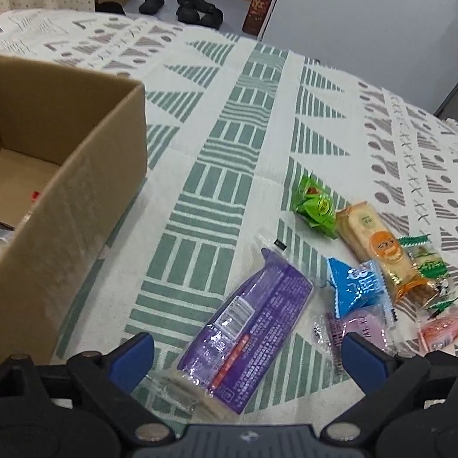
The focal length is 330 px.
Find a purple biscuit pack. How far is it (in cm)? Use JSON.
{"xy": [251, 339], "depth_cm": 17.1}
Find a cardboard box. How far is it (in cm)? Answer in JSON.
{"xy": [85, 212], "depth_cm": 14.1}
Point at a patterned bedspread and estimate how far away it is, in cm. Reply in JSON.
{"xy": [216, 150], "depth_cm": 28.3}
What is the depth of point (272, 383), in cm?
18.6
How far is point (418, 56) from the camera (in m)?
1.080
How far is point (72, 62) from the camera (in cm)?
32.1
